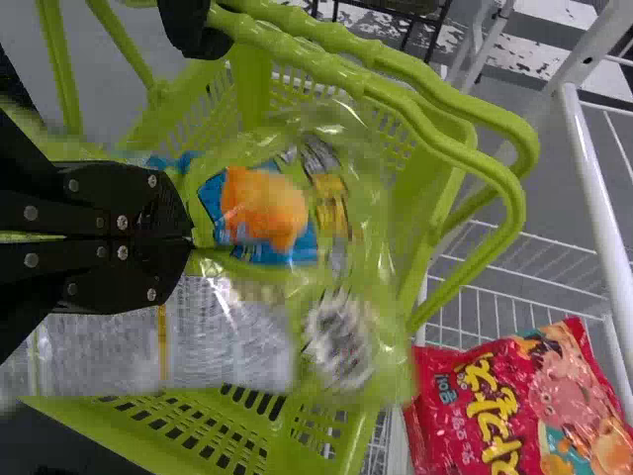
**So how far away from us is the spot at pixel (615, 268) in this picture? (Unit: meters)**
0.185m.

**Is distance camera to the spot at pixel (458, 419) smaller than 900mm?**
Yep.

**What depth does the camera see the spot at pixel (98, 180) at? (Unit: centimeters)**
12.0cm.

